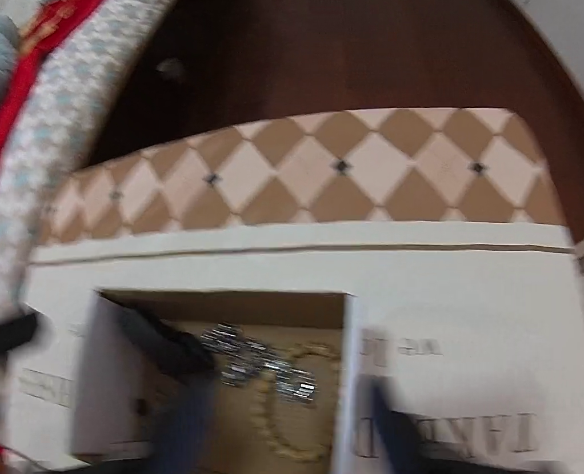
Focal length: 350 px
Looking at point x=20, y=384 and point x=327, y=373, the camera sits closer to point x=327, y=373.
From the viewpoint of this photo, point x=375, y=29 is 110.8 cm away.
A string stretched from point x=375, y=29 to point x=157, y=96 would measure 82.9 cm.
